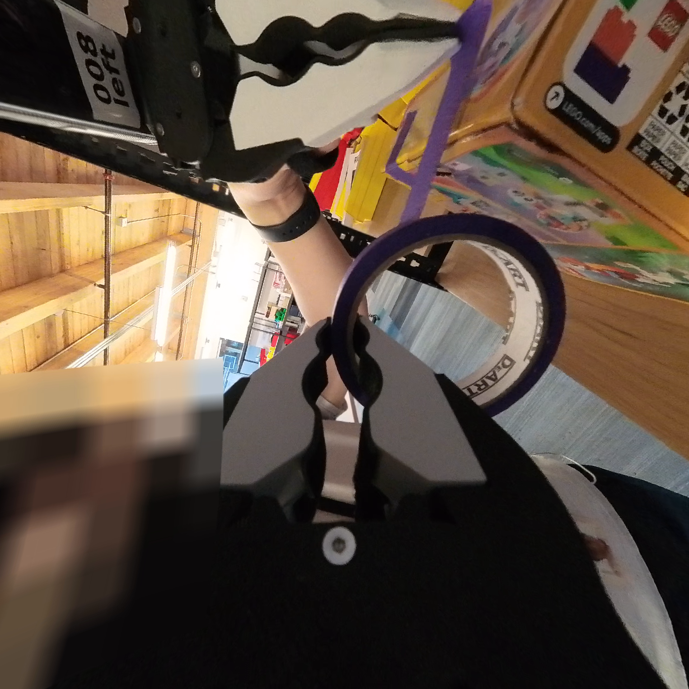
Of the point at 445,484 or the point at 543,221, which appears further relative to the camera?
the point at 543,221

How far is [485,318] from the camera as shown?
2050 mm

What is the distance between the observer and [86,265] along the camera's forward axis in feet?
10.396

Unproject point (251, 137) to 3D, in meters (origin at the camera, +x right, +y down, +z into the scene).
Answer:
(-0.044, -0.098, 0.137)

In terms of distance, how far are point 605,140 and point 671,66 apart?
22mm

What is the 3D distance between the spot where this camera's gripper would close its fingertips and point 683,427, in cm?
20.6

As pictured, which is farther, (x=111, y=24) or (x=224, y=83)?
(x=111, y=24)

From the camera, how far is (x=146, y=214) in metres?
4.125

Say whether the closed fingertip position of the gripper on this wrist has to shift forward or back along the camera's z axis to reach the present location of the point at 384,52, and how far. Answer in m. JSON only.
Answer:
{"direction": "back", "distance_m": 0.052}

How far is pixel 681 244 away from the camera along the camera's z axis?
10.6cm

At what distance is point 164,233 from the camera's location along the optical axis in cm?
482.9

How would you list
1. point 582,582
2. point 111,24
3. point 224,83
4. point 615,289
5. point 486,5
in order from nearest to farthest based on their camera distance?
point 582,582
point 486,5
point 224,83
point 615,289
point 111,24

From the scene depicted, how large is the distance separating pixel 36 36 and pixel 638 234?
9.70 inches

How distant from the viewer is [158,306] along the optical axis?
9.718 ft

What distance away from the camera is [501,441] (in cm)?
7.3

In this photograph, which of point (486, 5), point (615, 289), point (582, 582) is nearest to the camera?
point (582, 582)

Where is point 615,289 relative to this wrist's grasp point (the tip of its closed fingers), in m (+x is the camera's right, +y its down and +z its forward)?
(0.206, -0.028, 0.065)

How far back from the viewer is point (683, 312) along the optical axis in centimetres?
17.9

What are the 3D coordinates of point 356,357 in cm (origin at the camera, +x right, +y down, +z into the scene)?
(0.5, 0.6, 12.7)

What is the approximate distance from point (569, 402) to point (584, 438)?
0.171m

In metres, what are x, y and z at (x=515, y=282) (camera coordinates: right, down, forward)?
(0.076, -0.027, 0.128)

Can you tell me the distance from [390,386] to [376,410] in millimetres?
11

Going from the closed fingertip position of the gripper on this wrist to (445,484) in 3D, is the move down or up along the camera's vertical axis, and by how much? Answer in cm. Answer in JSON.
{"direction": "down", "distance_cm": 4.4}

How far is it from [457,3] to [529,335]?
82.3 cm

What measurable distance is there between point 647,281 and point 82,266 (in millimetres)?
4269

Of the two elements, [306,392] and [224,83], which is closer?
[306,392]

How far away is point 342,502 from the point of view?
11.09 inches
